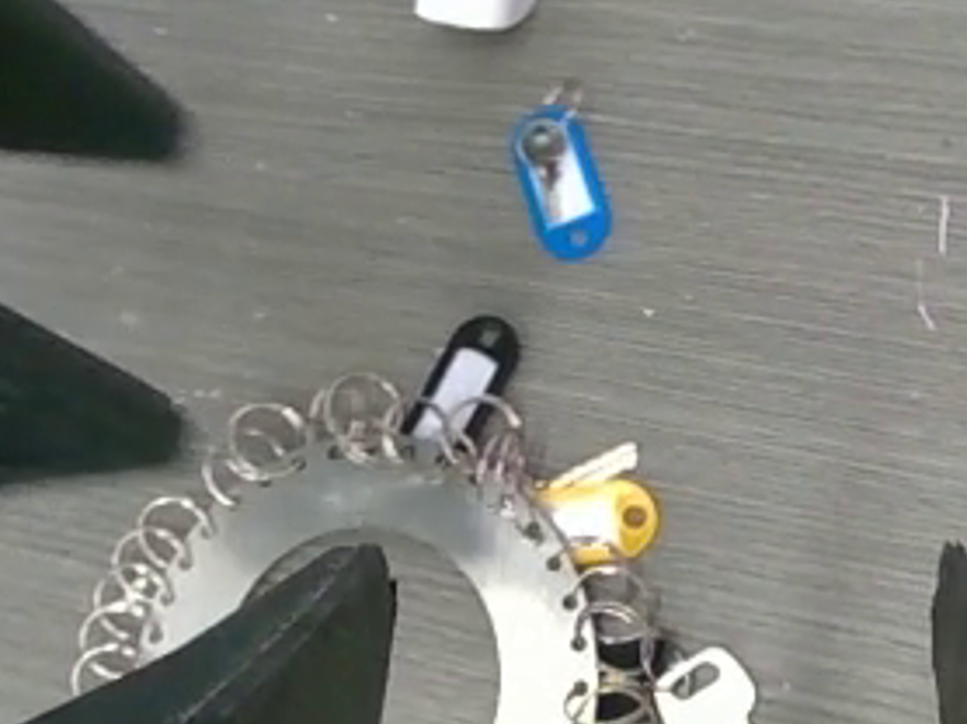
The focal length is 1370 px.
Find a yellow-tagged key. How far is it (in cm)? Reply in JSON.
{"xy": [606, 523], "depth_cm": 37.5}
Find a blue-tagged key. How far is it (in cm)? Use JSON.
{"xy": [568, 203], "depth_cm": 39.8}
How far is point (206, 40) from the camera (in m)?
0.44
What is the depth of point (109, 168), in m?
0.44
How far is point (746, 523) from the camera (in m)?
0.37
